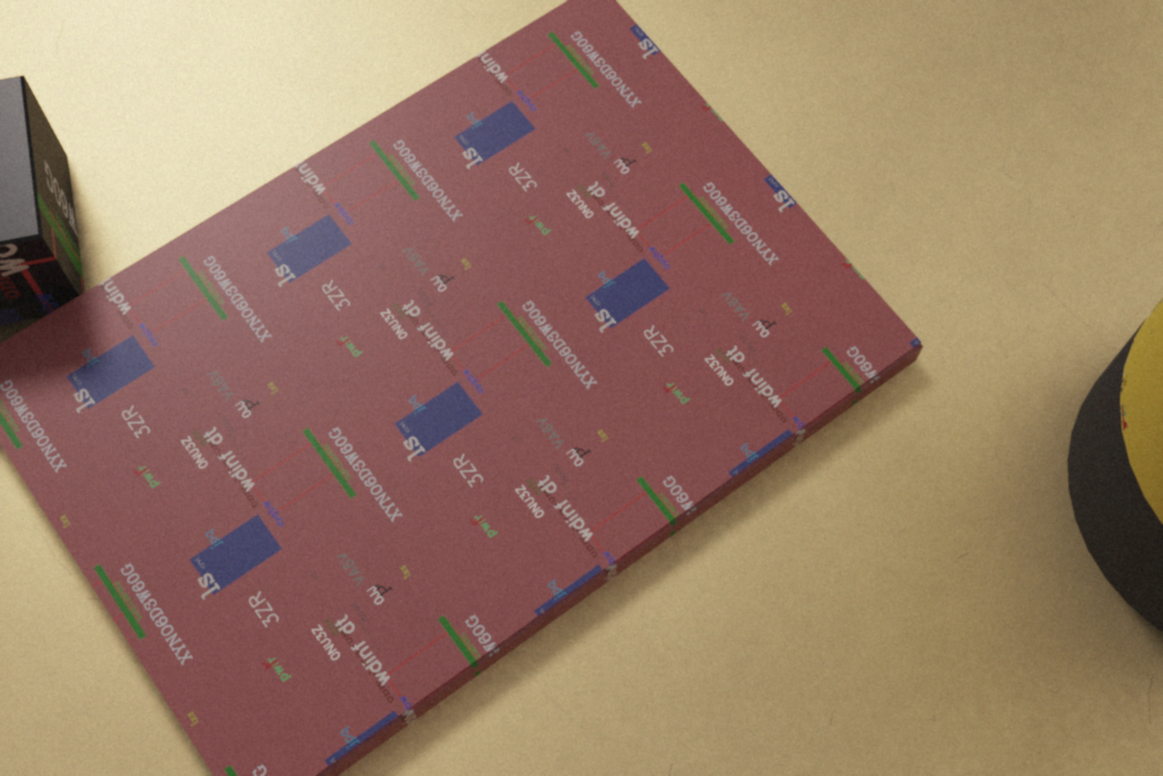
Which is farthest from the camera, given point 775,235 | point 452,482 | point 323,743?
point 775,235

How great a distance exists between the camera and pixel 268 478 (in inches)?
14.85

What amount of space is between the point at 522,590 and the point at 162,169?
0.150 m

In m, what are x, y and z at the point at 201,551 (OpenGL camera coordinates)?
(-0.087, -0.037, -0.370)

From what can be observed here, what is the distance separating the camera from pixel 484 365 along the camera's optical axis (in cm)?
38.9

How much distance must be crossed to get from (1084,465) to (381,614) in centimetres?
16.7

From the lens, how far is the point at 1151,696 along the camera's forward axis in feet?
1.214

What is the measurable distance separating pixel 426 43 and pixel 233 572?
0.156 meters

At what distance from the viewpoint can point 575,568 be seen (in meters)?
0.370

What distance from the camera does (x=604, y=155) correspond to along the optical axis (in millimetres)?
412

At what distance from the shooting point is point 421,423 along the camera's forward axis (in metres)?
0.383

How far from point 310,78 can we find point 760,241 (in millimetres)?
129

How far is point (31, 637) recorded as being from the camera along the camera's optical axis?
14.62 inches

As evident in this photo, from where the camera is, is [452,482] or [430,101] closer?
[452,482]

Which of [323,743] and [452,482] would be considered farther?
[452,482]

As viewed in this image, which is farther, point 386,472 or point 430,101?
point 430,101

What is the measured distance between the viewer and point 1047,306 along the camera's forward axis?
0.408 meters

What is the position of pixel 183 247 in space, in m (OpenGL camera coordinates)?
(-0.099, 0.035, -0.400)

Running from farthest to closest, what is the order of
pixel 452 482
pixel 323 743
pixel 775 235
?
pixel 775 235
pixel 452 482
pixel 323 743

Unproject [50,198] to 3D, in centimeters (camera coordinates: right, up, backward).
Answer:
(-12.7, 4.5, -38.6)

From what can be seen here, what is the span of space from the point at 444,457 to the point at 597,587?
0.047 metres

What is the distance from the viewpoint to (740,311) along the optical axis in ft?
1.298

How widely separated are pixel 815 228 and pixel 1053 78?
0.282ft
